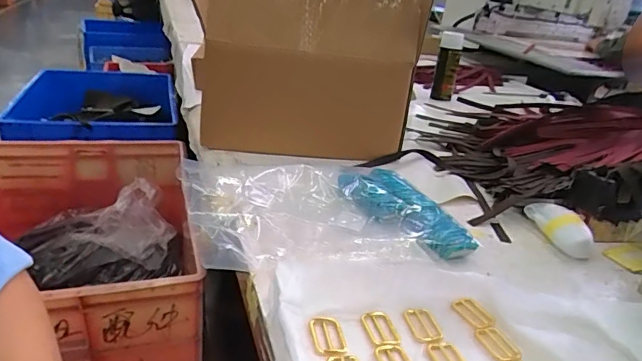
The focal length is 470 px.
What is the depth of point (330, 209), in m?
0.582
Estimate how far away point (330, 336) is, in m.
0.445
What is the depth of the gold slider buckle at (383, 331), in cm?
46.9
